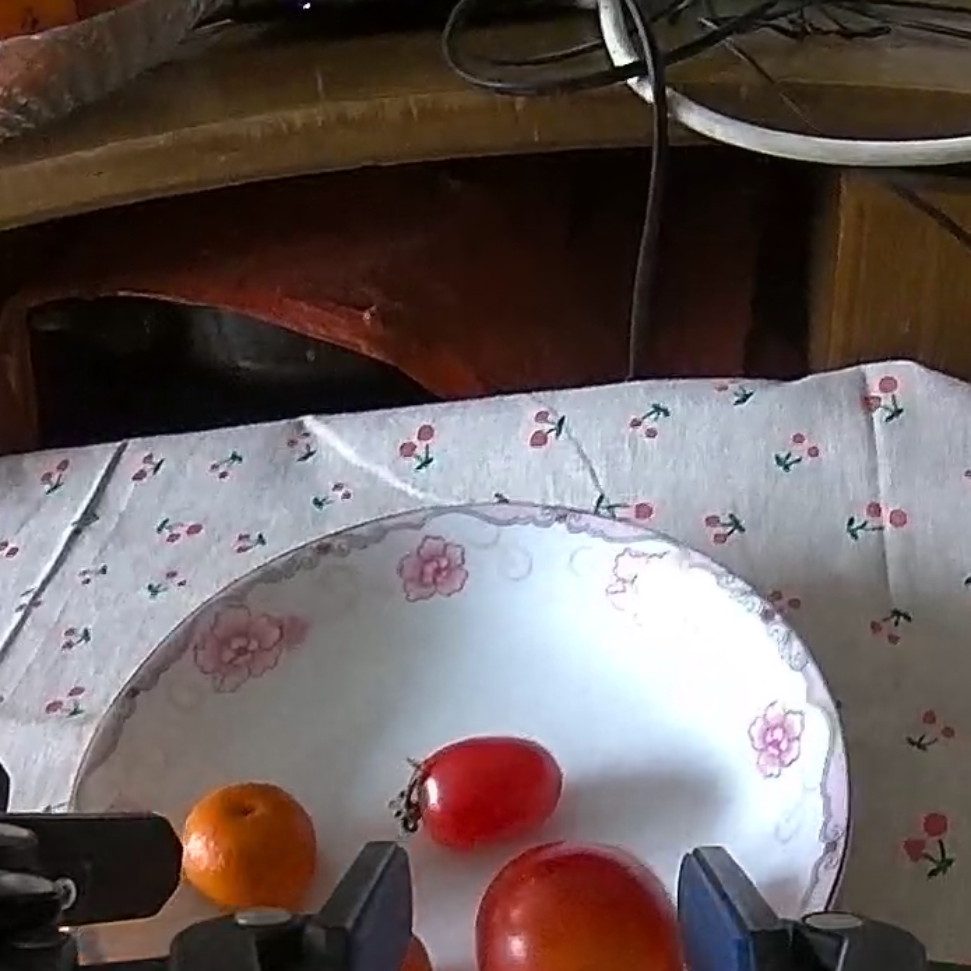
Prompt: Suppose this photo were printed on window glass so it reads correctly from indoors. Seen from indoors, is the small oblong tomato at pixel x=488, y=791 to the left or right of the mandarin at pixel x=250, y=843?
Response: Right

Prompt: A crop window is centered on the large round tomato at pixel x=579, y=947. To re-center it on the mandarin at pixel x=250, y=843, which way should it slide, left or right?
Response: Left

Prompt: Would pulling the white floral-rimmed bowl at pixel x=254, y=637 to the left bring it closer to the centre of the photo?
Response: No

